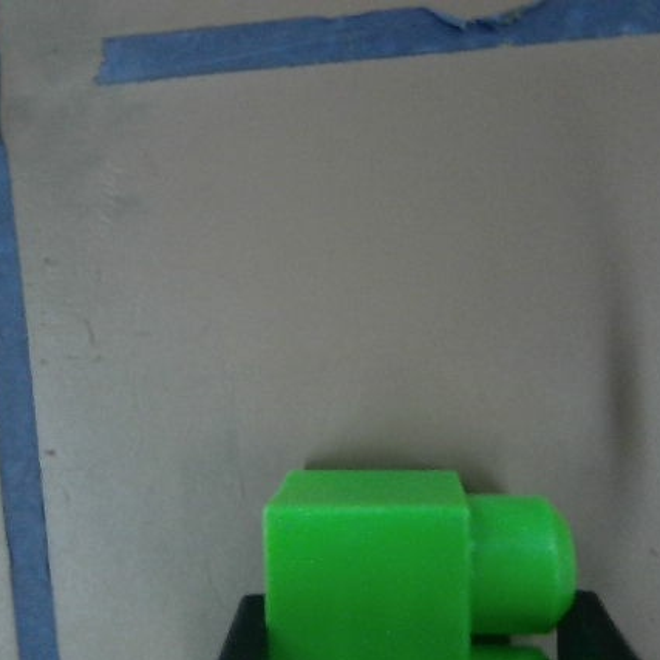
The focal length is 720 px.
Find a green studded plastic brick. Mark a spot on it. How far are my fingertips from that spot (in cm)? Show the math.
Where the fingertips would meet: at (416, 629), depth ≈ 16.0 cm
Green studded plastic brick: at (393, 564), depth ≈ 13.3 cm
Forward = object depth - fingertip depth = 13.3 - 16.0 = -2.7 cm
Right of the fingertips ≈ -0.6 cm
Down from the fingertips ≈ -2.2 cm
Straight-line distance = √(forward² + right² + down²) = √((-2.7)² + (-0.6)² + (-2.2)²) = 3.5 cm
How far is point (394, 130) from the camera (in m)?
0.157
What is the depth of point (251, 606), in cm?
14.9
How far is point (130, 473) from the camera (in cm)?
16.9
